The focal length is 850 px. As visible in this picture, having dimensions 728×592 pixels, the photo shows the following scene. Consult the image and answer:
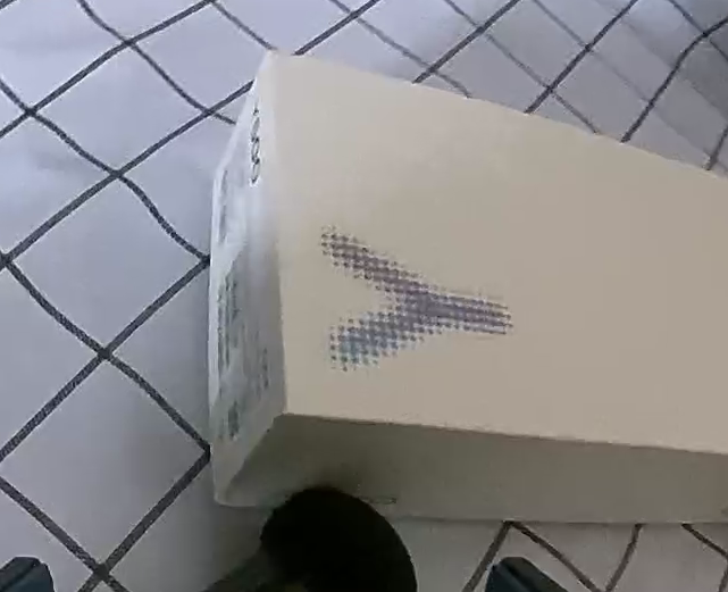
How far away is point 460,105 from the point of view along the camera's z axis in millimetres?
201

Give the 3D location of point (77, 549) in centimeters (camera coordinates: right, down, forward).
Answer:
(-5.9, 5.2, 16.4)

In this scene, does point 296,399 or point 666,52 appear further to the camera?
point 666,52

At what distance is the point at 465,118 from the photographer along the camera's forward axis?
0.651ft

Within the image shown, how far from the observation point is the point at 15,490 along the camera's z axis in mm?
166

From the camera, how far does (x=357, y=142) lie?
0.18 m

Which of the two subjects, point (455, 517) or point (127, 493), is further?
point (455, 517)

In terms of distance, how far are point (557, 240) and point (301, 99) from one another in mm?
64

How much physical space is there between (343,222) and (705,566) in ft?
0.49

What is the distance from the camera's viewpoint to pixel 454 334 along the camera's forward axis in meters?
0.16

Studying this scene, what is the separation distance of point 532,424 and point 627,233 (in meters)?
0.07

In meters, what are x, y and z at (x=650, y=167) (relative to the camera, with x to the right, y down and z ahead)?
(0.078, -0.036, 0.220)

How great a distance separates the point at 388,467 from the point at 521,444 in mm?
27

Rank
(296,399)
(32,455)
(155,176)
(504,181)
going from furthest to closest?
(155,176)
(504,181)
(32,455)
(296,399)

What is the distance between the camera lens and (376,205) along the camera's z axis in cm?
17.3

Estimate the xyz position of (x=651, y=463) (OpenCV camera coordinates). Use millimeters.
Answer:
(64, 36, 178)

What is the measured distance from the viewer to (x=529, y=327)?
172 millimetres

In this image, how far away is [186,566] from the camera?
0.17 m

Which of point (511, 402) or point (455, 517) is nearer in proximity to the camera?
point (511, 402)

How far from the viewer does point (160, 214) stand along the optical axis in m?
0.21

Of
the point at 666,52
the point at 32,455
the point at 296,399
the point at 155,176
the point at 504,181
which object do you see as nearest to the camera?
the point at 296,399

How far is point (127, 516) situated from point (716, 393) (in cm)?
13.6

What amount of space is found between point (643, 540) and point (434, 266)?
0.11 m
